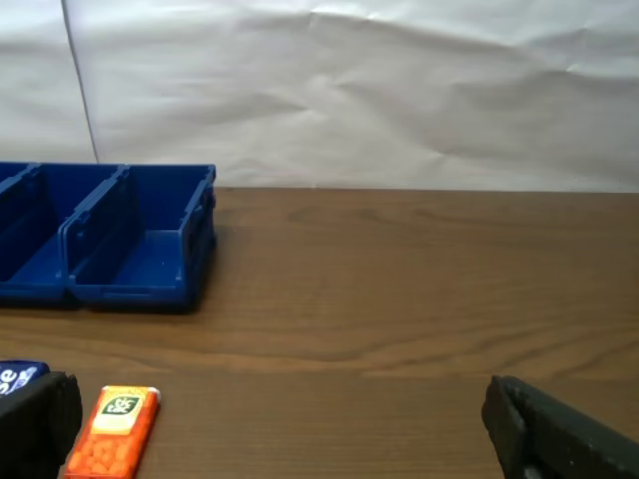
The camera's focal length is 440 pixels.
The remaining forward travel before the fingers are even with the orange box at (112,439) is 9.6 cm.
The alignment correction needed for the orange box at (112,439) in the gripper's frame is 10.5 cm left and 15.0 cm down.
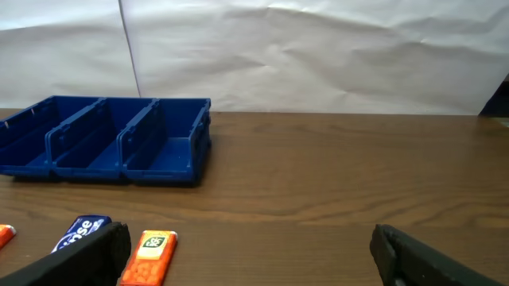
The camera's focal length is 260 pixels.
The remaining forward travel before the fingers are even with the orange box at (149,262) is 9.6 cm.
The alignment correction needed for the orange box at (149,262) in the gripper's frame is 10.5 cm left and 15.0 cm down.
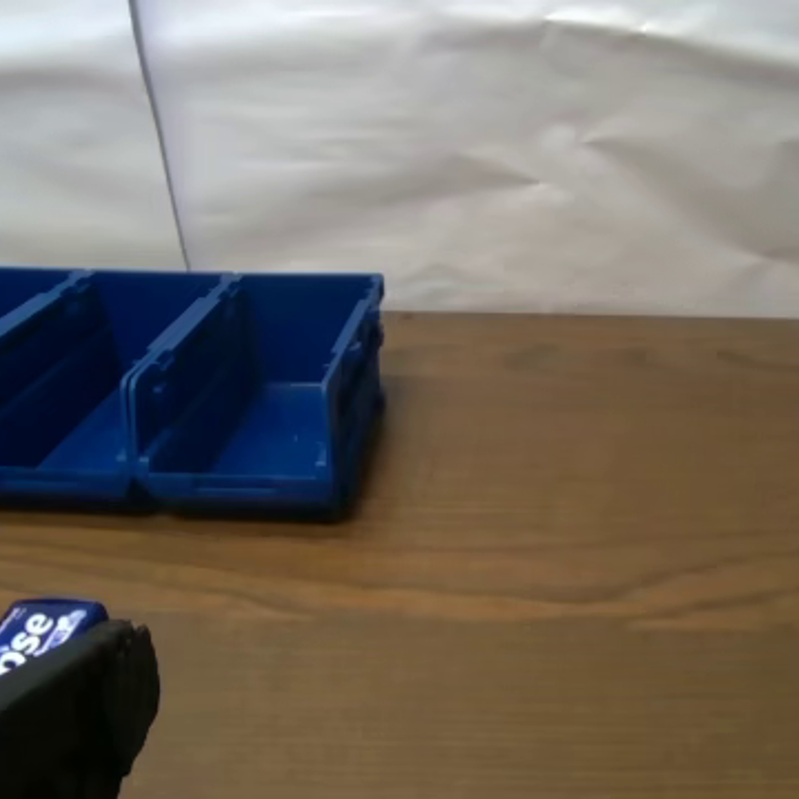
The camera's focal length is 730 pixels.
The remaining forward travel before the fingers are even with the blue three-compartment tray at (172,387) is 26.0 cm.
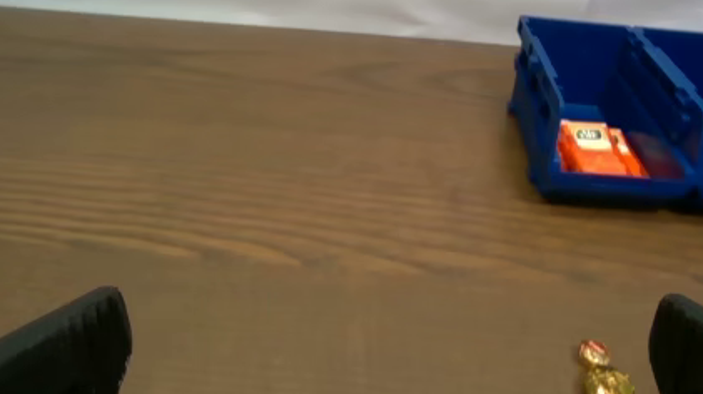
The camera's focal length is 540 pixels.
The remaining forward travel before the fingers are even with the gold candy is 10.7 cm.
